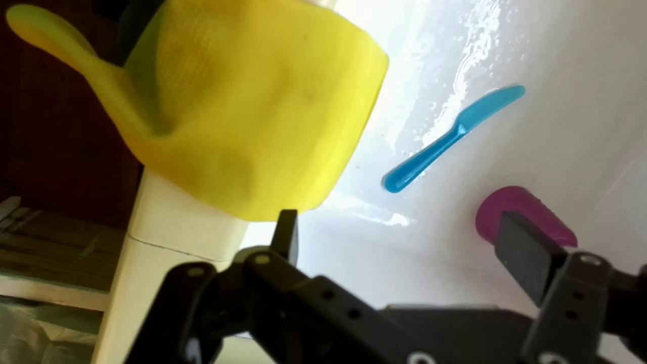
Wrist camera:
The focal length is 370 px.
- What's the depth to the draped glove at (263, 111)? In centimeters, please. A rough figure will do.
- Roughly 16 cm.
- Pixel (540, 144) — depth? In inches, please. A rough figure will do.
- Roughly 16 in.
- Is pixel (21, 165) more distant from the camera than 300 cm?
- No.
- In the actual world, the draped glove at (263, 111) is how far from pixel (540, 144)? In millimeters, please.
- Roughly 365 mm.
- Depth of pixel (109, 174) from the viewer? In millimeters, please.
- Roughly 1075 mm.
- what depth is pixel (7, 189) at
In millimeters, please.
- Roughly 1048 mm.
